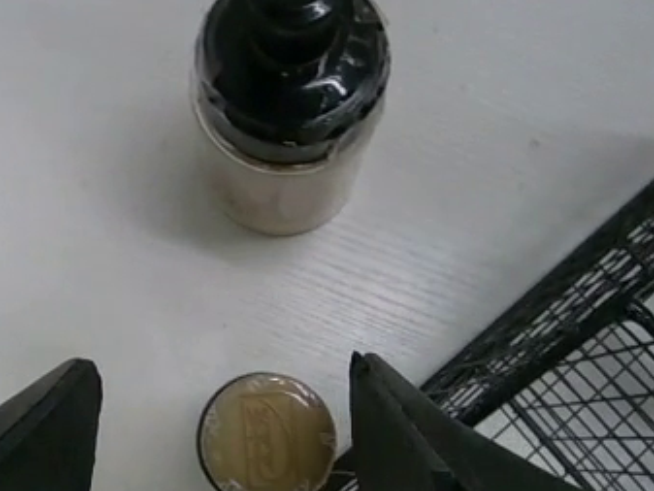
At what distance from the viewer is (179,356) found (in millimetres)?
305

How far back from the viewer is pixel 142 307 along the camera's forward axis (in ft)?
1.011

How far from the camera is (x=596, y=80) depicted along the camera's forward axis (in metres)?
0.356

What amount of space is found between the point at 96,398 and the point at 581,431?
226mm

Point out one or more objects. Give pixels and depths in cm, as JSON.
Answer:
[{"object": "dark lid", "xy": [290, 94], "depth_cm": 21.8}]

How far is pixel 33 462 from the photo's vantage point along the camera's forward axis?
0.100 metres

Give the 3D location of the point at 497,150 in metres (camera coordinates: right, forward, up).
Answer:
(0.073, 0.342, 0.041)

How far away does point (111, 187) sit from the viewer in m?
0.320

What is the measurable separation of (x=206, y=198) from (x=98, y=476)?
12.1cm

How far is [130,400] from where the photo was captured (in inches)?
11.74

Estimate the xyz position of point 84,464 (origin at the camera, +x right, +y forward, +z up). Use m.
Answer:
(-0.043, 0.132, -0.039)

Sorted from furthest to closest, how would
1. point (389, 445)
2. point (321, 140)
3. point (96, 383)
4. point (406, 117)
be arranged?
point (406, 117), point (321, 140), point (96, 383), point (389, 445)

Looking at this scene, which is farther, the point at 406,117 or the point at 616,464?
the point at 406,117

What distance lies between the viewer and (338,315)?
31.6 cm

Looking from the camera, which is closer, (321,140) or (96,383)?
(96,383)

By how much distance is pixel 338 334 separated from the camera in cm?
31.4

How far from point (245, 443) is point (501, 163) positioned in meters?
0.217

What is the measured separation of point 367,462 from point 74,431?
4.9 centimetres
